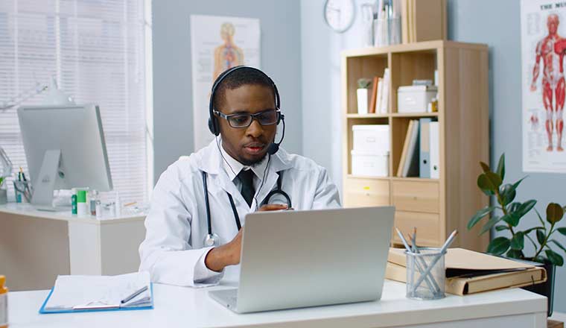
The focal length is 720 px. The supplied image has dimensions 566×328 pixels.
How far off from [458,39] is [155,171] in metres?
2.18

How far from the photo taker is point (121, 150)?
16.3 feet

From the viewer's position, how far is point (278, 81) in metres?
5.45

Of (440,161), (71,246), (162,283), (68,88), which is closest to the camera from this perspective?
(162,283)

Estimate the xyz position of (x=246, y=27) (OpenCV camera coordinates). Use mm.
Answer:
(-263, -994, 5273)

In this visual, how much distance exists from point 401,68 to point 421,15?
0.33 m

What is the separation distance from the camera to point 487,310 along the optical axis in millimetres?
1575

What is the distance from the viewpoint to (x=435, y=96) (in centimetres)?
411

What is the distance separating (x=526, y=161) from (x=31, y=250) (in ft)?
8.88

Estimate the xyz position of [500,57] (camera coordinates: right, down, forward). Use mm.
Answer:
(1221, -599, 4062)

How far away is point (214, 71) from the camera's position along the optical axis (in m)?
5.15

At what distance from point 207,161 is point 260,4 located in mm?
3377

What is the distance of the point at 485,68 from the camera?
4.08 metres

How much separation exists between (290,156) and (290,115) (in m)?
3.20

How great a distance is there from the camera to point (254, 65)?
17.4 feet

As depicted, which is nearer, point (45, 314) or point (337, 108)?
point (45, 314)

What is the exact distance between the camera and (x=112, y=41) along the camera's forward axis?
4.88 m

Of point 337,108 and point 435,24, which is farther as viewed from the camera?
point 337,108

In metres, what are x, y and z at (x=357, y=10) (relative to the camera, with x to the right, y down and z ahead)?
(0.51, -1.06, 5.02)

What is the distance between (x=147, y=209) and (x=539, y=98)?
2135 millimetres

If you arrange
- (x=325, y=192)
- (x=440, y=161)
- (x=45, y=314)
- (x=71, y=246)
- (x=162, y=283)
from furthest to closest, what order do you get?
(x=440, y=161) → (x=71, y=246) → (x=325, y=192) → (x=162, y=283) → (x=45, y=314)

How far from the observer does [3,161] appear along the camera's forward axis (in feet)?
13.5

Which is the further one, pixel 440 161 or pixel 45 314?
pixel 440 161
